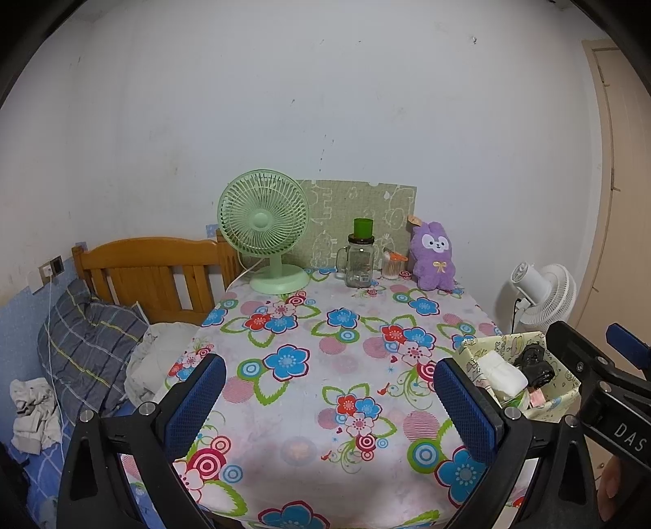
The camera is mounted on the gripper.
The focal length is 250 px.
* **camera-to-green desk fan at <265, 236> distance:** 0.558 m
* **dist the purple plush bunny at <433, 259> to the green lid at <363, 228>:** 0.230 m
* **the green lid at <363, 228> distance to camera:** 0.650 m
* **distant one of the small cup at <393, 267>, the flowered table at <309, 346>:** the small cup
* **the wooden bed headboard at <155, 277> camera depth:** 0.815 m
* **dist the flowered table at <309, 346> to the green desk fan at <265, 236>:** 0.268 m
